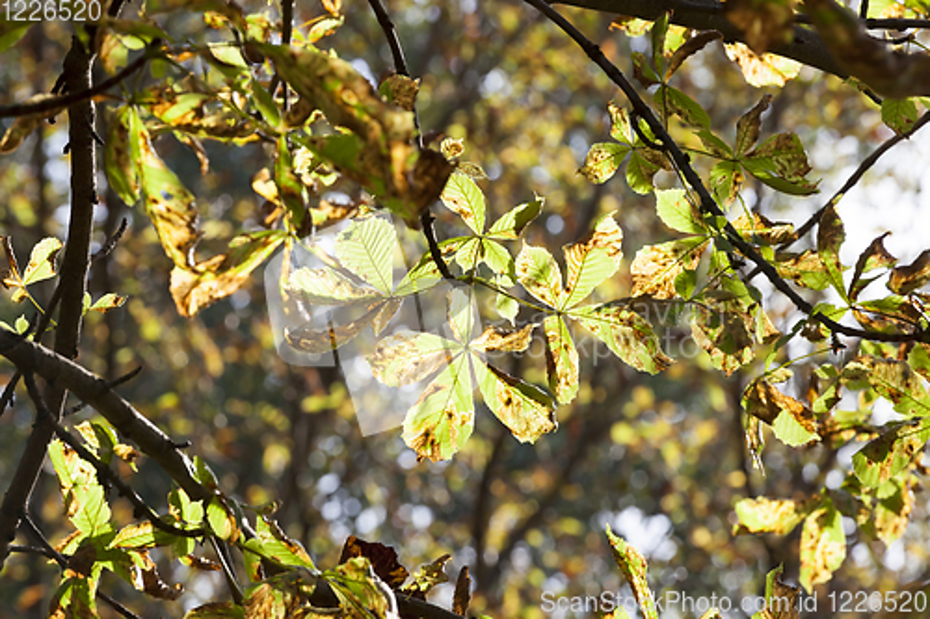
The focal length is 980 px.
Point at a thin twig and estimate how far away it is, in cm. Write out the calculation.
Position in the image: (103, 467)
Edge pixels: (25, 381), (201, 536)
Size in the image = sqrt((201 - 25)^2 + (536 - 381)^2) = 235 px
Physical size ≈ 21.2 cm
Depth = focal length * physical size / size in the image = 980 * 21.2 / 235 = 88.4 cm
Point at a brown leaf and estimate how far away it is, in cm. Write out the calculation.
Position in the image: (378, 560)
Edge pixels: (346, 541), (406, 579)
Size in the image = sqrt((406 - 346)^2 + (579 - 541)^2) = 71 px
Physical size ≈ 7.9 cm
Depth = focal length * physical size / size in the image = 980 * 7.9 / 71 = 109.0 cm
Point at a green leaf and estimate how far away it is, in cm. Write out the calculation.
Position in the image: (222, 272)
Edge pixels: (175, 302), (283, 231)
Size in the image = sqrt((283 - 175)^2 + (302 - 231)^2) = 129 px
Physical size ≈ 11.1 cm
Depth = focal length * physical size / size in the image = 980 * 11.1 / 129 = 84.3 cm
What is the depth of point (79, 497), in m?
1.099
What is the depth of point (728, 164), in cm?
111.8
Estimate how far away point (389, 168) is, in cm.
70.0
